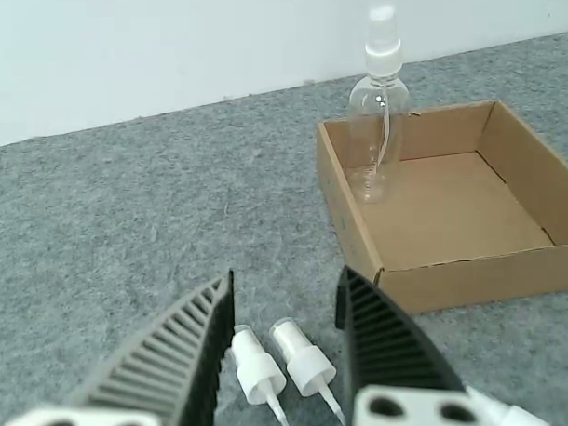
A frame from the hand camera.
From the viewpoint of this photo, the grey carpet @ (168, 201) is 39.9 centimetres away.
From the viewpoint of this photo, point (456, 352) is 26.2 centimetres away.
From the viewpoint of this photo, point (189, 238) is 36.4 centimetres away.
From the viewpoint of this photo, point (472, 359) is 25.7 centimetres away.
